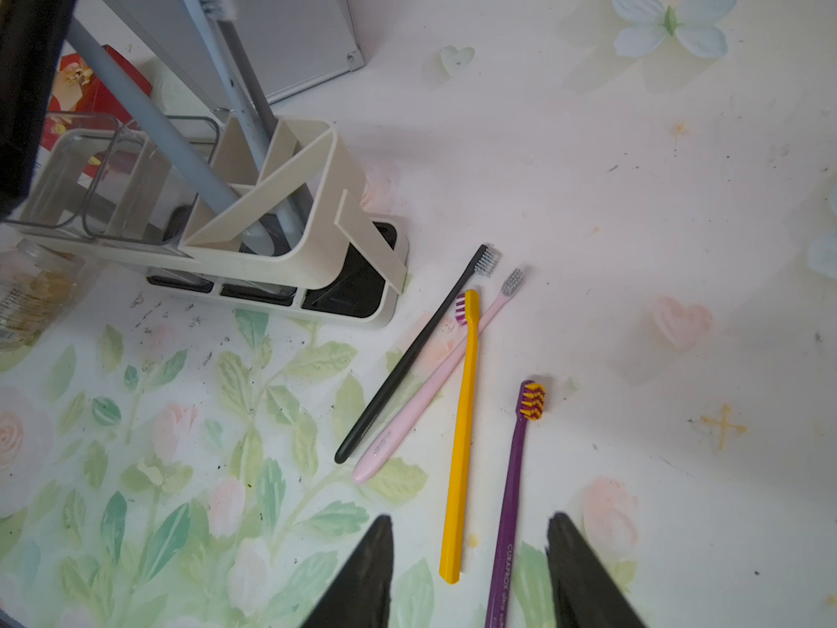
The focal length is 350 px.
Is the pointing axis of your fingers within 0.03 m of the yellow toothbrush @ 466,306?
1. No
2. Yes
2
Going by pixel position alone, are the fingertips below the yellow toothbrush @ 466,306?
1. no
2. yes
2
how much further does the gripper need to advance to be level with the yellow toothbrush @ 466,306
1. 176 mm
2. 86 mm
1
